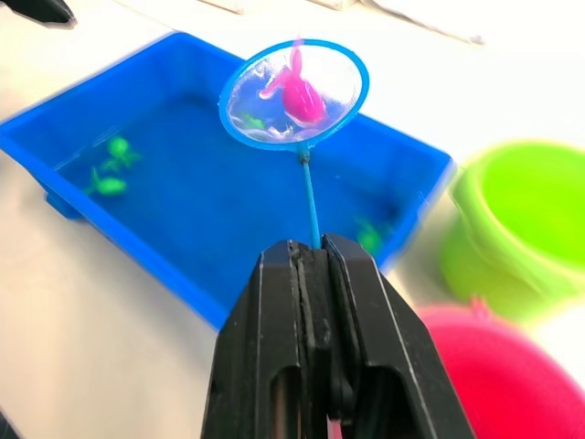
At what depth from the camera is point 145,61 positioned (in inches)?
13.13

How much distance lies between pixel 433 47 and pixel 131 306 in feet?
1.693

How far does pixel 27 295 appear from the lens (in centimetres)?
26.5

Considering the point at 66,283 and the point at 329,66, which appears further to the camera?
the point at 66,283

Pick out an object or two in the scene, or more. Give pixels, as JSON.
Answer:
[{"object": "net", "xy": [294, 91]}]

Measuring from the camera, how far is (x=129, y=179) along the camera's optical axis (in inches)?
12.45

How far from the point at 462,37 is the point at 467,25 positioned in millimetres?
17

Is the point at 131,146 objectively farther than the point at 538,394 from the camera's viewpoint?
Yes

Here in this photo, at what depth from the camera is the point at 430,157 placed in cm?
26.3

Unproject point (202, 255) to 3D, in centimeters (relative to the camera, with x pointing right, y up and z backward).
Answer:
(-6.9, -3.0, -27.2)

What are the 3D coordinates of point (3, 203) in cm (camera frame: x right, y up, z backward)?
(-25.1, 1.1, -30.6)

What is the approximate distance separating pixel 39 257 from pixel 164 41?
0.223 m

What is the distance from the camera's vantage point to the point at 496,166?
0.237 metres

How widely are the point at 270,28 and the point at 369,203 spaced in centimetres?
36.6

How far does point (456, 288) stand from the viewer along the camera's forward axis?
0.845 feet

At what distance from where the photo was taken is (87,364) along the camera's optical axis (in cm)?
23.7

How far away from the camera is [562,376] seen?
163 mm

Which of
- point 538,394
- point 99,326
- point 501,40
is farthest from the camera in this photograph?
point 501,40
